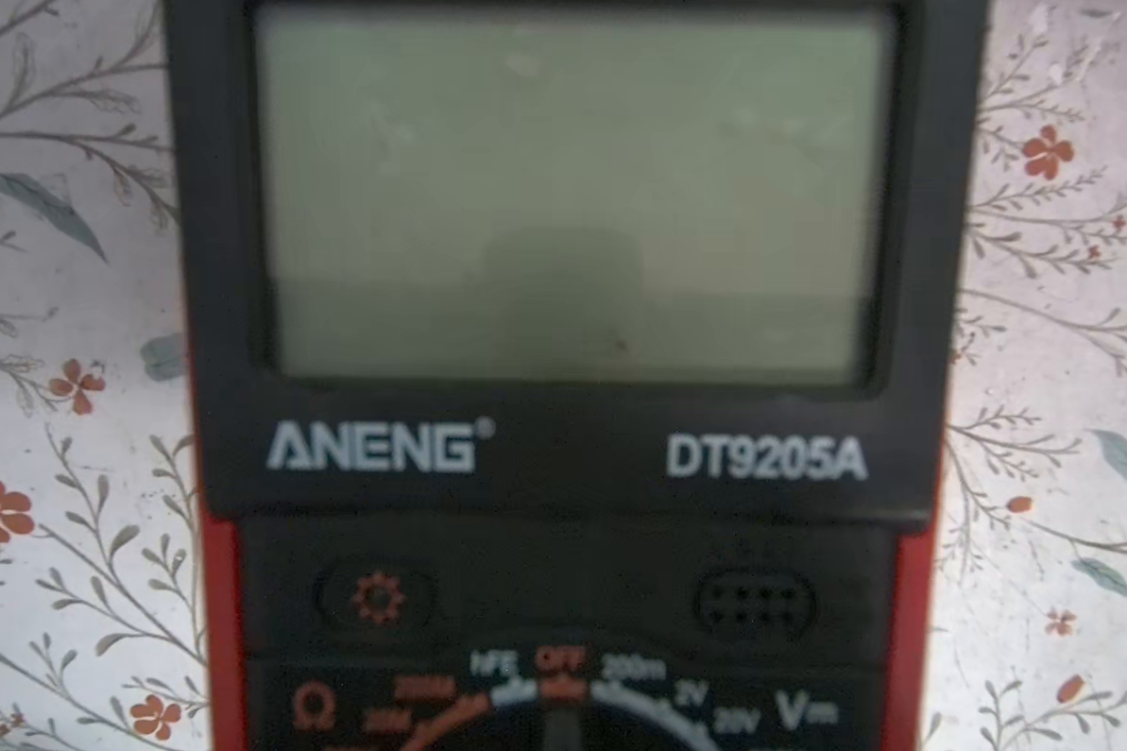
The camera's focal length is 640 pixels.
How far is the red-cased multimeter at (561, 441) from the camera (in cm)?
6.0
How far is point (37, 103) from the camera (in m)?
0.170
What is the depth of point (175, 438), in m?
0.192
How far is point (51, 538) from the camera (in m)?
0.197
